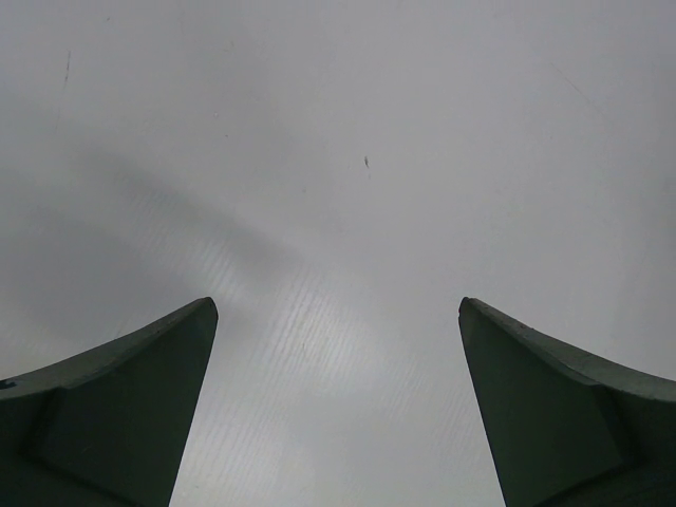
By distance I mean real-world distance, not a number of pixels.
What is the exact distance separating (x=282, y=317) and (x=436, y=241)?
12.8 cm

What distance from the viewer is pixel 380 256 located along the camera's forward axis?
0.961 ft

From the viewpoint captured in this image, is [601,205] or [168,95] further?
[601,205]

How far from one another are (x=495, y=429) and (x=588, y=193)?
323mm

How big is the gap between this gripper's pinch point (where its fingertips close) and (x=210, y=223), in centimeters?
13.2

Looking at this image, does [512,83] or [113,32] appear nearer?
[113,32]

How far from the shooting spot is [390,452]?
0.299 m

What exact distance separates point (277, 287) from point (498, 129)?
21.5 centimetres

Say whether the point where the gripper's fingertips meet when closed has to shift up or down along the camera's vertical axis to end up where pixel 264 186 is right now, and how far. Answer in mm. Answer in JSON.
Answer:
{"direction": "up", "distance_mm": 65}

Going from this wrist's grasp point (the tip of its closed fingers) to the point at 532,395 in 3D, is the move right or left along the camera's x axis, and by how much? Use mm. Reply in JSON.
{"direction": "right", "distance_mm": 48}

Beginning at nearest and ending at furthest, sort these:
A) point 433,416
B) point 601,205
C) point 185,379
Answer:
1. point 185,379
2. point 433,416
3. point 601,205

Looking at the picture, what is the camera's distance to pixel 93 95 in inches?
8.98

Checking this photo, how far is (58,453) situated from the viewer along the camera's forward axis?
7.0 centimetres

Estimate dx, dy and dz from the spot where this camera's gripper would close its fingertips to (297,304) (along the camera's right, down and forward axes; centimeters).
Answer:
(-2.1, 1.0, 12.3)

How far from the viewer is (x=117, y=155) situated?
23.3 centimetres

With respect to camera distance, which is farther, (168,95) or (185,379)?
(168,95)

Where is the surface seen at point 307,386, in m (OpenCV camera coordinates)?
(-0.016, 0.082, 0.277)

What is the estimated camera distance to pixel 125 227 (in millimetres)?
236

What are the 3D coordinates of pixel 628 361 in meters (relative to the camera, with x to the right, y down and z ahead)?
(0.281, 0.093, 0.383)

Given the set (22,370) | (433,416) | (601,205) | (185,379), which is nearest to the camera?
(185,379)

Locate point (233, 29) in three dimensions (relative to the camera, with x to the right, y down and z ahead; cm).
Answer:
(-6.0, -14.5, 25.5)

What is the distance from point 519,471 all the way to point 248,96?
0.243 m

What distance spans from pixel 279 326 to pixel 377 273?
78mm

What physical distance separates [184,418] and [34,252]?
0.157 meters

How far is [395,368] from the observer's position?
0.299 m

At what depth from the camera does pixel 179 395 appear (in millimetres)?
119

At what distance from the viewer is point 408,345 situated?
0.302 meters
